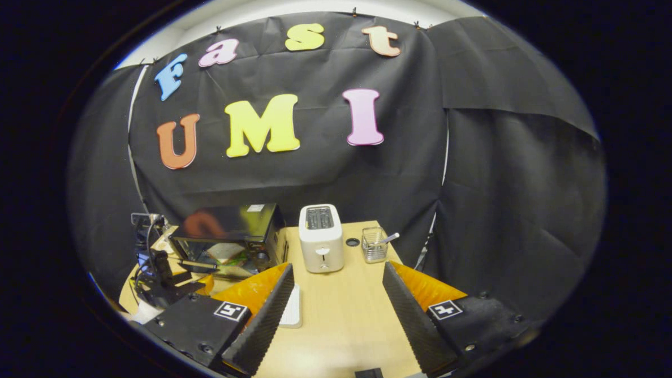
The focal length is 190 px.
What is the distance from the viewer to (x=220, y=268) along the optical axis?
44.5 centimetres

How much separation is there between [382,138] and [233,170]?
2.377ft

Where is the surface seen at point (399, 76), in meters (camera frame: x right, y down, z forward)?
(0.317, -0.633, 0.691)

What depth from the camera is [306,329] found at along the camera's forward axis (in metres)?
0.303

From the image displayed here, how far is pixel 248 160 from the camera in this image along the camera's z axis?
773mm

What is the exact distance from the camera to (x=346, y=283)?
1.521 feet

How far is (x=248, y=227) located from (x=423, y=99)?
0.986 meters

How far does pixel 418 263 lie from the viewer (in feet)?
3.494

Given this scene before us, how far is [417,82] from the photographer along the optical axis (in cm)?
71.2

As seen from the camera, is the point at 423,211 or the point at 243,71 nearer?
the point at 243,71

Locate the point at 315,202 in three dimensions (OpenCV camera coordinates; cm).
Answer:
(-9.8, 7.1, 85.6)

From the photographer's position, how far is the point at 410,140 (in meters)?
0.813

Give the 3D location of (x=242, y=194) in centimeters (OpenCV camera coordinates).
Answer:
(-45.4, 2.6, 80.3)

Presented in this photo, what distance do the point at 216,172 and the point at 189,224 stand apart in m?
0.404

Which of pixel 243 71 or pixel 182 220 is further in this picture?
pixel 182 220

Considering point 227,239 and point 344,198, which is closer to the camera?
point 227,239

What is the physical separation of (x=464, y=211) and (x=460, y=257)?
0.271 meters

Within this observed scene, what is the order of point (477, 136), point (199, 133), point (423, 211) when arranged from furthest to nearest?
1. point (423, 211)
2. point (199, 133)
3. point (477, 136)

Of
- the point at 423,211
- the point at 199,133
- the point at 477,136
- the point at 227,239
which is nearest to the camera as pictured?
the point at 227,239

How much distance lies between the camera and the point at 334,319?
335 millimetres

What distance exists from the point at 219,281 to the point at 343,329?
42.4cm

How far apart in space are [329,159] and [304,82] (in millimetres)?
440

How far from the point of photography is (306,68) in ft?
2.213
